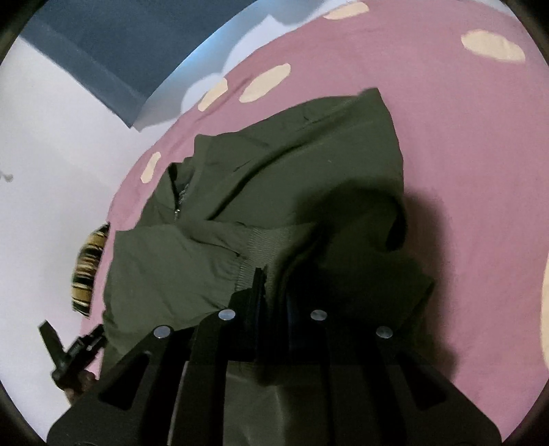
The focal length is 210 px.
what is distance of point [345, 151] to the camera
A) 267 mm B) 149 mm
B)
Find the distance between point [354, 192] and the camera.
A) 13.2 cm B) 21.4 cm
A)
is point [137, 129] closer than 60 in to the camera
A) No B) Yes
B)
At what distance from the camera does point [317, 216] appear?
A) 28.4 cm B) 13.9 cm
B)
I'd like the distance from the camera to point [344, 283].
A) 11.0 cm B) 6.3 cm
A)
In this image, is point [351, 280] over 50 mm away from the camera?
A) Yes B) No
A)
